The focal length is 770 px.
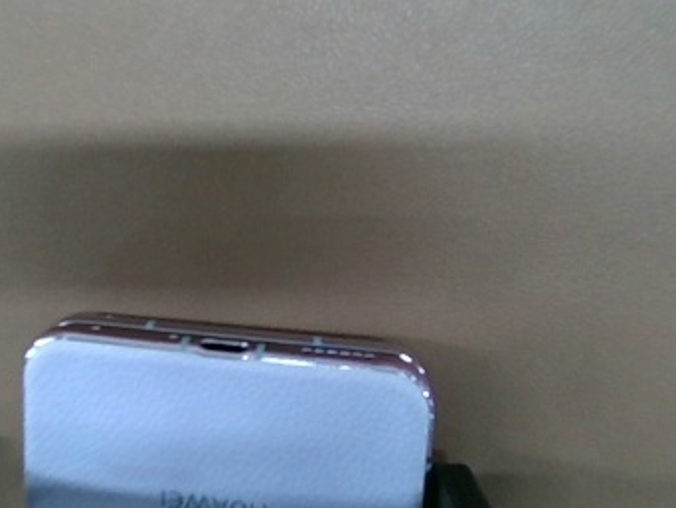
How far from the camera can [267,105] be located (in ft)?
0.453

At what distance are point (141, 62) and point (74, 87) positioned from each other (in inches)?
0.54

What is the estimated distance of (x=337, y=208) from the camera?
143 millimetres

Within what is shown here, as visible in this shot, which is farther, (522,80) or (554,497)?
(554,497)

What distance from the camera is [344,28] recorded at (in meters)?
0.135

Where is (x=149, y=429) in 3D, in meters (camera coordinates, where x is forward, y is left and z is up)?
(0.139, 0.035, -0.032)

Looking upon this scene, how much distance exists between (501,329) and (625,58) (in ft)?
0.175

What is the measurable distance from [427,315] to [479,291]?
0.010 m

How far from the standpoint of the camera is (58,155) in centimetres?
13.9

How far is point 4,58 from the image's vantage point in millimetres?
135

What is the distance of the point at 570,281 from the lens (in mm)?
147

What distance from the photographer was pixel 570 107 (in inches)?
5.48

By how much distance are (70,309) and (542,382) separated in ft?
0.302

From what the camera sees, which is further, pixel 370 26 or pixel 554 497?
pixel 554 497

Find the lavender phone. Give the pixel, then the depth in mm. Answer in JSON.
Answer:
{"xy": [228, 503], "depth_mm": 141}

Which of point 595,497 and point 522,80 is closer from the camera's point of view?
point 522,80

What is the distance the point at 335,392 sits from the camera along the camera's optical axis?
13.7 centimetres

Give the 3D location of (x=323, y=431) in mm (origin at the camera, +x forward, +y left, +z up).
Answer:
(139, 3, -31)
